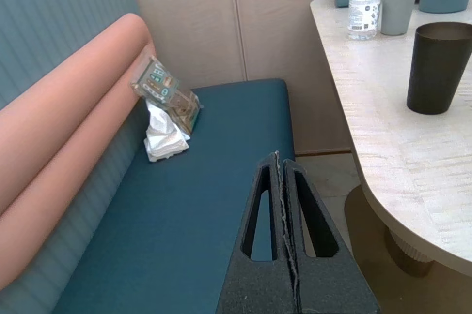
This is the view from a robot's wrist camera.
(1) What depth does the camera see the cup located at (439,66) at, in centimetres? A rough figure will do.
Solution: I'd say 44 centimetres.
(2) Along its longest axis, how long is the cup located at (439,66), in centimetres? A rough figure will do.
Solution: 13 centimetres.
